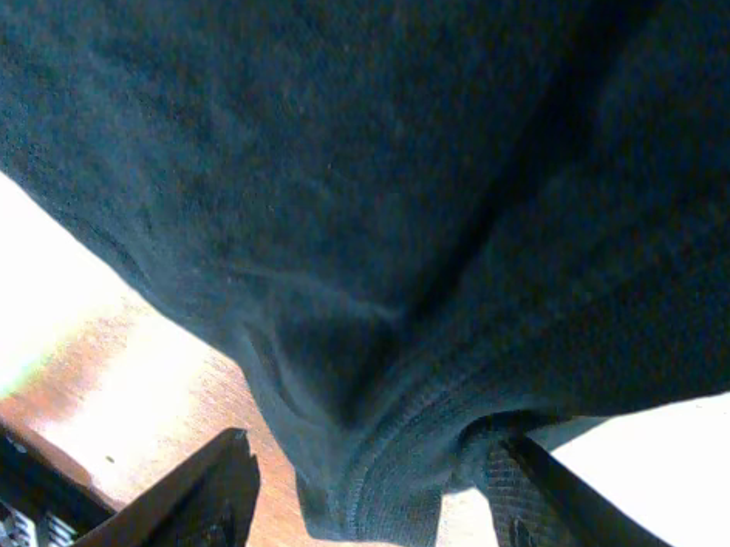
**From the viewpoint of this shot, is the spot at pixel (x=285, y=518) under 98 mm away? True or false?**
false

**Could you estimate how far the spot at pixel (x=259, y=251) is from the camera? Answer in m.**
0.099 m

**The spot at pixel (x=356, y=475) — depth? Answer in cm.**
10.2 cm

